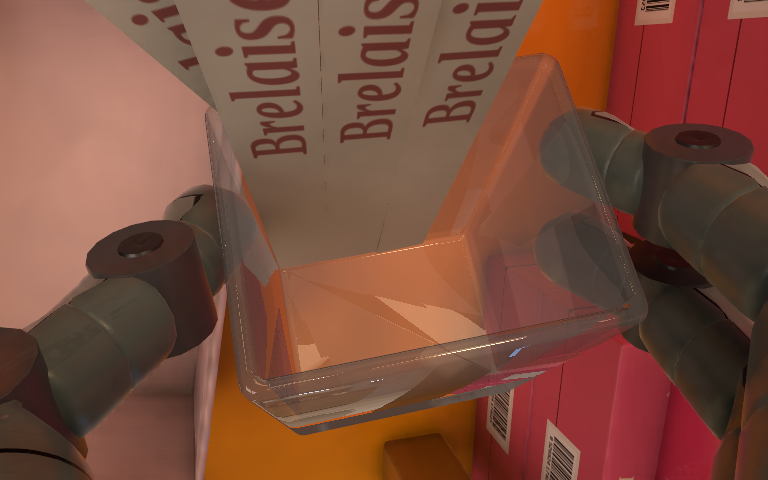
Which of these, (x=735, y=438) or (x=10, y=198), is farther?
(x=10, y=198)

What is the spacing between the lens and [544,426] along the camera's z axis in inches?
10.86

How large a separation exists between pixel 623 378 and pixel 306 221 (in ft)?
0.48

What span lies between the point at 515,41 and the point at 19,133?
0.737 ft

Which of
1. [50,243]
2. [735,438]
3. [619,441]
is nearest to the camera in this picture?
[735,438]

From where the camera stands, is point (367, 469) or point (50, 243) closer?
point (50, 243)

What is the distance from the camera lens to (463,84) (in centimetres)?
9.2

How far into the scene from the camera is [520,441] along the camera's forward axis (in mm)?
298

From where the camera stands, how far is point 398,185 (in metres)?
0.13

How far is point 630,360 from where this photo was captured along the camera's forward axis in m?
0.22

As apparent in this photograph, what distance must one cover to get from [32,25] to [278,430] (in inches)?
8.34

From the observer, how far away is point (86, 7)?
23.5 cm

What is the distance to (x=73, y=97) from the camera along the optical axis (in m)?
0.24

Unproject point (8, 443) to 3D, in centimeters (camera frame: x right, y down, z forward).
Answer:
(-4.2, 2.3, 6.8)

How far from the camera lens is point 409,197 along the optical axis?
0.14 meters

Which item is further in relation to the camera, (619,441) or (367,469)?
(367,469)

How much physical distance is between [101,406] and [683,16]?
27.2 centimetres

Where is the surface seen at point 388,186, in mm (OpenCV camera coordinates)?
(1, -11, 126)

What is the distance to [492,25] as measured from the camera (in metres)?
0.08

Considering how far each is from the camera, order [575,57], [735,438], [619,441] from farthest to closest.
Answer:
[575,57], [619,441], [735,438]

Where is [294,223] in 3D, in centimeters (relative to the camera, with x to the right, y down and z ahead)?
(-2.0, -0.4, 13.7)

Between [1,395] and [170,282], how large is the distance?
31mm

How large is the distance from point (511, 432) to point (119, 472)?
18.1cm
